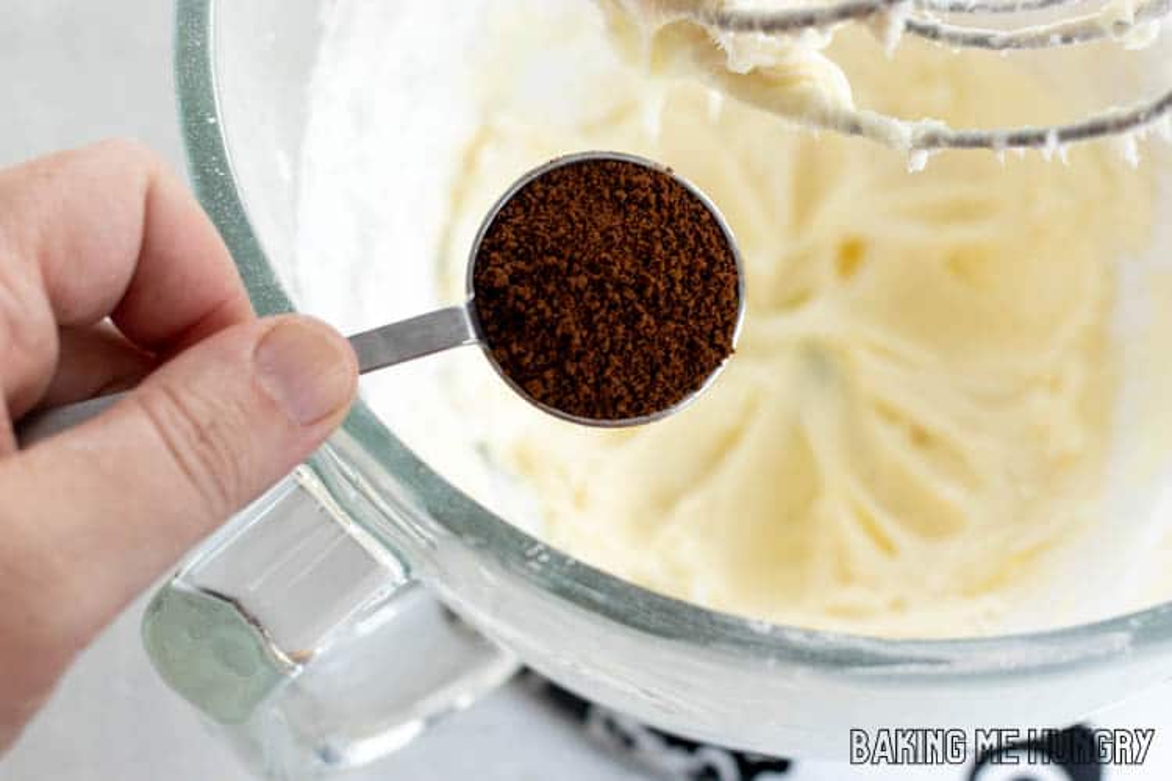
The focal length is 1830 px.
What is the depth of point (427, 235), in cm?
34.8
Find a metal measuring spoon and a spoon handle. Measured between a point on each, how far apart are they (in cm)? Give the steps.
Metal measuring spoon: at (443, 320), depth: about 29.1 cm
Spoon handle: at (363, 342), depth: about 27.5 cm
Gap across the image: about 1.1 cm
Depth gap = 29.1 - 27.5 = 1.6 cm
Straight-line distance = sqrt(gap across the image^2 + depth gap^2) = sqrt(1.1^2 + 1.6^2) = 1.9 cm
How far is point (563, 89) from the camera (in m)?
0.371
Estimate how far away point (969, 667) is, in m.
0.245
